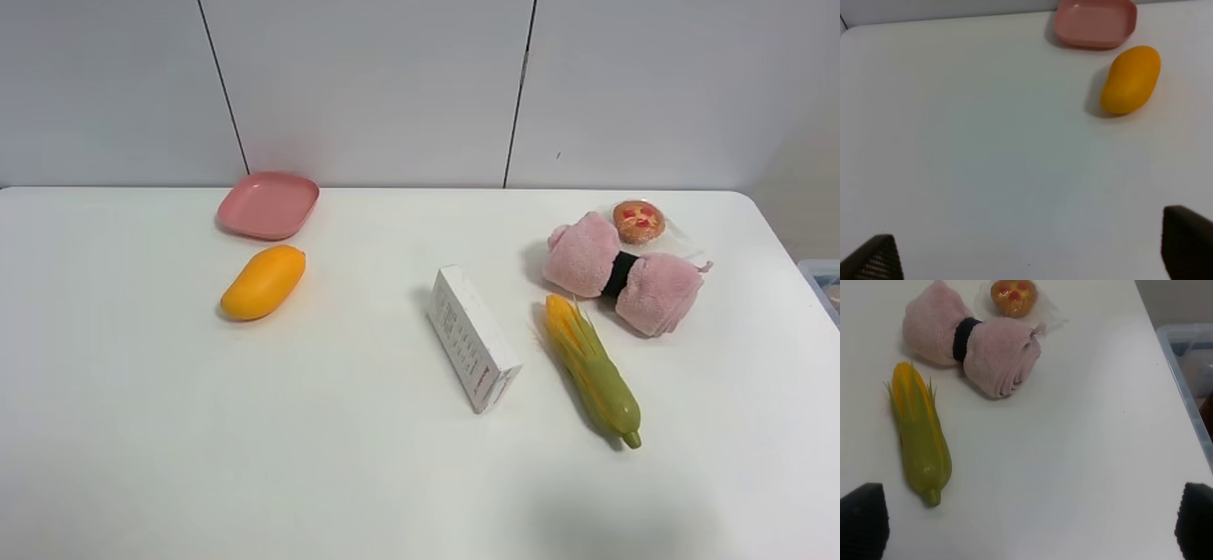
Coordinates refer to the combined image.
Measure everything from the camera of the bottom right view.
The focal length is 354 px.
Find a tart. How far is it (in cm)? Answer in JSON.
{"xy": [1013, 296], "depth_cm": 53.4}
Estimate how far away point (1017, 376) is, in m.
0.445
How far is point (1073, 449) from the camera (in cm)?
43.2
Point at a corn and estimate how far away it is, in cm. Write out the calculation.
Pixel: (919, 432)
Endpoints: (899, 438), (941, 429)
Size in pixels = √((941 − 899)² + (438 − 429)²) = 43 px
Real size ≈ 4.6 cm
Distance from the camera = focal length × real size ÷ size in pixels = 354 × 4.6 ÷ 43 = 37.9 cm
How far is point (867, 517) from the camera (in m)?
0.105
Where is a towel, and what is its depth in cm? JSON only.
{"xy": [975, 345], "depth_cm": 43.3}
